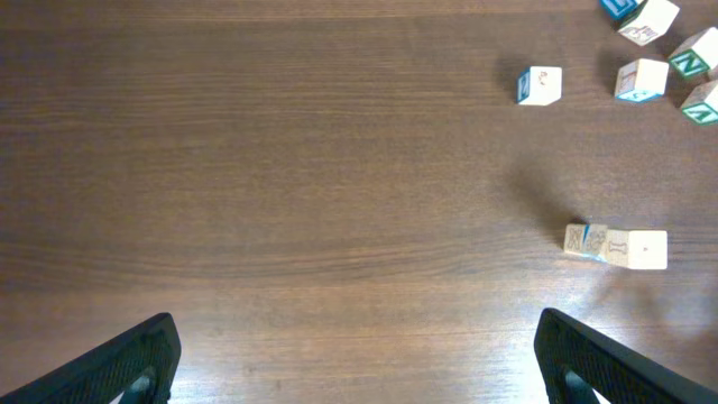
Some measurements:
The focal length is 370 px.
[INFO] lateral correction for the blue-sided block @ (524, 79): Right.
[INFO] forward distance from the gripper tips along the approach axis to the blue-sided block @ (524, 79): 31.5 centimetres.
